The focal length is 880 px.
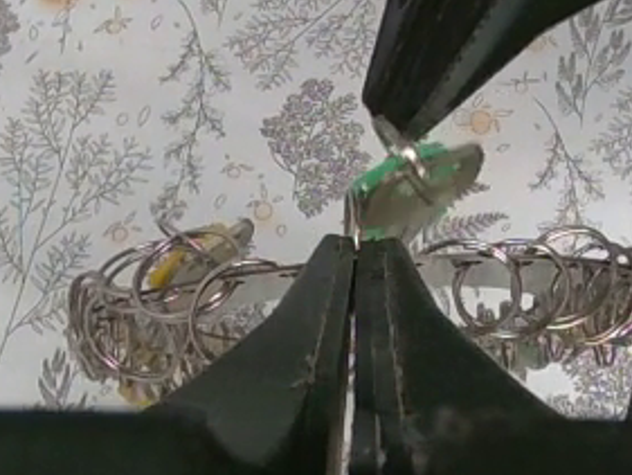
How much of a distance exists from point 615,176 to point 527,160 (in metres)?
0.046

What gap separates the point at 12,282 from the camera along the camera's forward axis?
1.454ft

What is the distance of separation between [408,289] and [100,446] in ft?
0.275

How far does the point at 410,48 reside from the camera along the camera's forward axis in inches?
5.37

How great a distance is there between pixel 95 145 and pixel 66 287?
0.245 feet

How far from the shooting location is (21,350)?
434mm

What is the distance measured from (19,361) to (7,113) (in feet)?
0.427

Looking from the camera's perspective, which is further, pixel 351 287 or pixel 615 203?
pixel 615 203

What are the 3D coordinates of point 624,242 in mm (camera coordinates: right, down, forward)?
(157, 2, 438)

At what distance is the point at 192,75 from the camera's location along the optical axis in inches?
18.44

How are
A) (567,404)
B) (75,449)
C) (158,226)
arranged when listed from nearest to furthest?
1. (75,449)
2. (567,404)
3. (158,226)

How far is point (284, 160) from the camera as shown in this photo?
453 millimetres

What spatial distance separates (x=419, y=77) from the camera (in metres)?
0.139

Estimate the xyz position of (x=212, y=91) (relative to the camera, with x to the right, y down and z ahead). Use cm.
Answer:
(-5.5, -7.8, 46.5)

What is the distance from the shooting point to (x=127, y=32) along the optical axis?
0.477m

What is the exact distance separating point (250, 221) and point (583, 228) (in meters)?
0.167

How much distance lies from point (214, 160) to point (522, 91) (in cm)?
16.7

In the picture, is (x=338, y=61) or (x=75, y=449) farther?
(x=338, y=61)

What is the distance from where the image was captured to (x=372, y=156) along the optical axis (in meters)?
0.451

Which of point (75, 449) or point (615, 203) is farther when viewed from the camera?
point (615, 203)

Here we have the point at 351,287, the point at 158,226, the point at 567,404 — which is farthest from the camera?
the point at 158,226

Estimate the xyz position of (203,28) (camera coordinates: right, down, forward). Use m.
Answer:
(-0.061, -0.115, 0.476)

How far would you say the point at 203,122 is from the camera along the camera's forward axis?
0.461 meters
